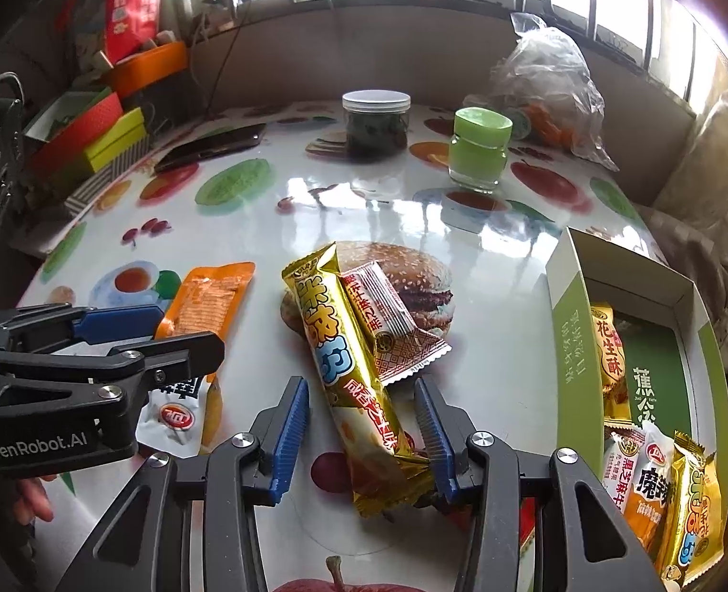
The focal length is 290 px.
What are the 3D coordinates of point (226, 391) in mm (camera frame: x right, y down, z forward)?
(-67, 46, 127)

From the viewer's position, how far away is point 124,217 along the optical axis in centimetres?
24.3

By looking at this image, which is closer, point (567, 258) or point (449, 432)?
point (449, 432)

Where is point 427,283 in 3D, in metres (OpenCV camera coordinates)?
(0.037, -0.007, 0.166)

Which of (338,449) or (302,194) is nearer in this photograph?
(338,449)

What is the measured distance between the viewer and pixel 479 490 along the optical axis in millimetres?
61

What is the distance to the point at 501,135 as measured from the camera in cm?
19.6

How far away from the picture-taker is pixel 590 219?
21.5 centimetres

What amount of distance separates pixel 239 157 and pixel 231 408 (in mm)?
291

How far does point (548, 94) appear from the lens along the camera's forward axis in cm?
25.8

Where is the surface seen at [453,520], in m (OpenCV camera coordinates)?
(0.036, 0.087, 0.086)

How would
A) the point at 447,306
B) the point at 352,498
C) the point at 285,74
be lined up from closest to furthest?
1. the point at 352,498
2. the point at 447,306
3. the point at 285,74

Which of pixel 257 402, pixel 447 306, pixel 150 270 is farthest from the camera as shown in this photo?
pixel 150 270

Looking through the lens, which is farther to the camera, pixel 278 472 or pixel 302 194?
pixel 302 194

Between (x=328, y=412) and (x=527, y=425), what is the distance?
0.093m

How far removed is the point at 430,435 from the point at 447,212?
0.558 ft

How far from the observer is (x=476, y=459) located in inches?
2.75

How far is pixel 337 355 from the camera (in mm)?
112

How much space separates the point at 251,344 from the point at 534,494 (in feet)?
0.461

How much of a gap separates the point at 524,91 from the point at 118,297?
504mm

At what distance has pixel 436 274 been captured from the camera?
0.170 m

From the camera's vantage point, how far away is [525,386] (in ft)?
0.407

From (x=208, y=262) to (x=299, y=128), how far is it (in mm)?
262
